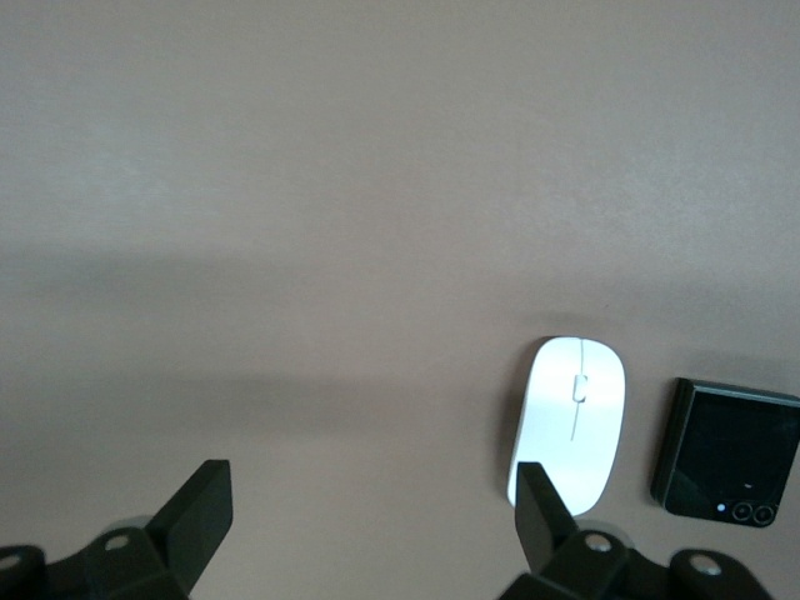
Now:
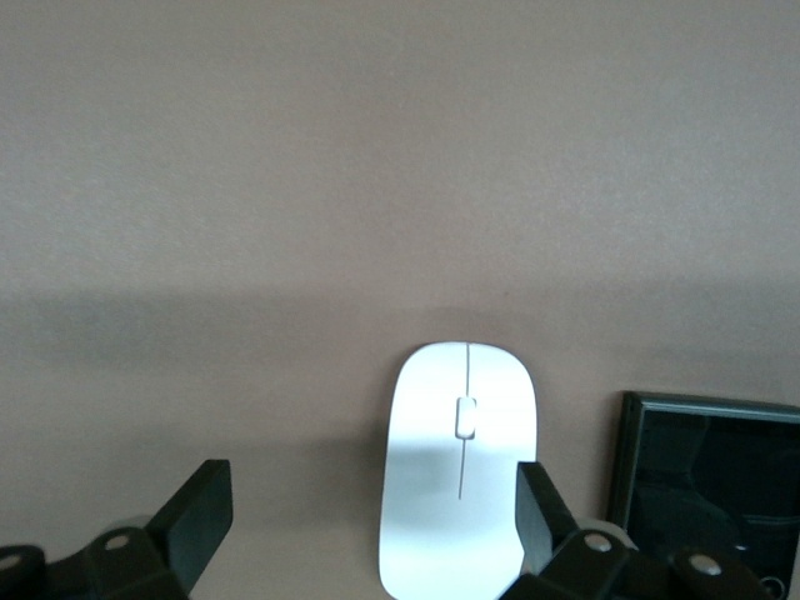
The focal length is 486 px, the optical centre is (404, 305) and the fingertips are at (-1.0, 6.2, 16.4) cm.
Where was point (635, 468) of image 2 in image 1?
[685, 427]
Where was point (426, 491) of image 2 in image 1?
[550, 434]
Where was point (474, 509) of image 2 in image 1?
[580, 448]
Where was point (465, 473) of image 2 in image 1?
[577, 424]
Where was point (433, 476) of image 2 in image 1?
[555, 425]
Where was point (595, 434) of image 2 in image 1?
[657, 406]
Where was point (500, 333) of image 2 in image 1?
[601, 332]
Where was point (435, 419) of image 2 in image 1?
[560, 387]
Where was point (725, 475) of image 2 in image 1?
[743, 438]
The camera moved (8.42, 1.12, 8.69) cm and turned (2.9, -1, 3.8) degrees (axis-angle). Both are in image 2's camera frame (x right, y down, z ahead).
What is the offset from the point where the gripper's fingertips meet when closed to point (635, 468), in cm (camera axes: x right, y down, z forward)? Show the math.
Same point in image 1: (685, 427)
Lens distortion: small
Without the rotation = (685, 427) rotated by (-2.9, 1, -3.8) degrees = (709, 435)
Parallax in x = 709 - 635 = 74 px
Pixels from centre = 709 - 404 = 305 px
Depth = (focal length · move right - pixels from centre · move ahead) / parallax = (486 · 8.42 - 305 · 8.69) / 74 = (4092.12 - 2650.45) / 74 = 1441.67 / 74 = 19.5 cm
Right of the camera = (x - centre x) · depth / focal length = (635 - 404) · 19.5 / 486 = 9.3 cm
Down from the camera = (y - centre y) · depth / focal length = (468 - 305) · 19.5 / 486 = 6.5 cm
Offset = (right, down, depth) - fingertips = (9.3, 6.5, 19.5) - (-1.0, 6.2, 16.4) = (10.3, 0.3, 3.1) cm
Is that point where the fingertips would close? no
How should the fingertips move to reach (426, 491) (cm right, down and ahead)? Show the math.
Same point in image 1: (550, 434)
Lens distortion: small
Without the rotation = (550, 434) rotated by (-2.9, 1, -3.8) degrees = (571, 451)
Parallax in x = 571 - 426 = 145 px
Pixels from centre = 571 - 404 = 167 px
Depth = (focal length · move right - pixels from centre · move ahead) / parallax = (486 · 8.42 - 167 · 8.69) / 145 = (4092.12 - 1451.23) / 145 = 2640.89 / 145 = 18.2 cm
Right of the camera = (x - centre x) · depth / focal length = (426 - 404) · 18.2 / 486 = 0.8 cm
Down from the camera = (y - centre y) · depth / focal length = (491 - 305) · 18.2 / 486 = 7.0 cm
Offset = (right, down, depth) - fingertips = (0.8, 7.0, 18.2) - (-1.0, 6.2, 16.4) = (1.8, 0.8, 1.8) cm
Is that point where the fingertips would close? no
